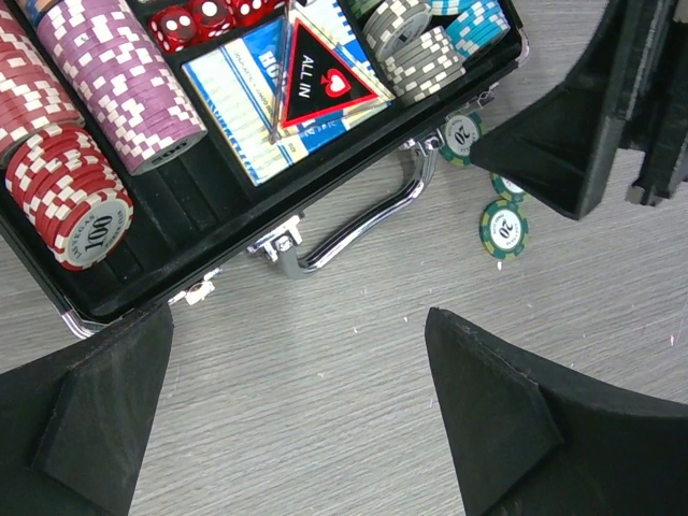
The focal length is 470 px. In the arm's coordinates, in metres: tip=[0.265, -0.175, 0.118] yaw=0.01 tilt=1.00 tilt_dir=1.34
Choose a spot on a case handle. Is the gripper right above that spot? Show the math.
Case handle: at (277, 244)
Where the gripper would land: (228, 308)
Offset right in the image ≈ 0.016 m
Offset up in the image ≈ 0.032 m
Image right, in the arm's axes = (cos(yaw), sin(yaw)) = (cos(0.01), sin(0.01)) = (1.000, 0.010)
Image up, in the arm's axes = (-sin(yaw), cos(yaw)) = (-0.010, 1.000)
Move = offset right × image right + offset up × image up = 0.016 × (1.000, 0.010) + 0.032 × (-0.010, 1.000) = (0.016, 0.032) m
Goal = tip + move = (0.265, -0.175) + (0.016, 0.032) = (0.281, -0.143) m
Distance to move = √(0.016² + 0.032²) = 0.036 m
Lined up (within 0.02 m)? 0.036 ≥ 0.02, so no
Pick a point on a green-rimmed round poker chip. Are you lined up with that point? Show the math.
Green-rimmed round poker chip: at (503, 220)
Where the gripper would land: (228, 308)
Offset right in the image ≈ 0.183 m
Offset up in the image ≈ 0.057 m
Image right, in the arm's axes = (cos(yaw), sin(yaw)) = (cos(0.01), sin(0.01)) = (1.000, 0.010)
Image up, in the arm's axes = (-sin(yaw), cos(yaw)) = (-0.010, 1.000)
Move = offset right × image right + offset up × image up = 0.183 × (1.000, 0.010) + 0.057 × (-0.010, 1.000) = (0.182, 0.059) m
Goal = tip + move = (0.265, -0.175) + (0.182, 0.059) = (0.447, -0.116) m
Distance to move = √(0.182² + 0.059²) = 0.191 m
Lined up (within 0.02 m)? 0.191 ≥ 0.02, so no
